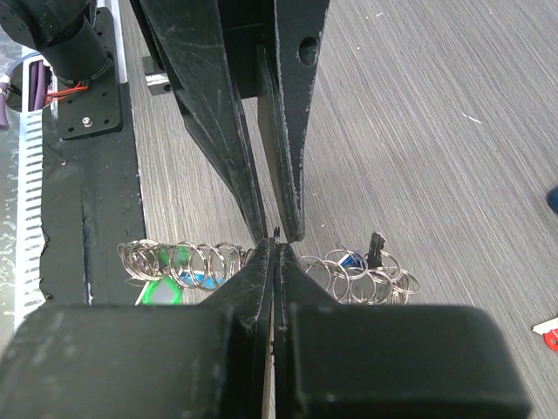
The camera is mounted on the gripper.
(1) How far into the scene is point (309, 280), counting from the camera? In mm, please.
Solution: 98mm
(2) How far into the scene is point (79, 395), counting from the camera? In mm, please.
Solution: 29mm
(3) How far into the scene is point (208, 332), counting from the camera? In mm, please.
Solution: 33mm
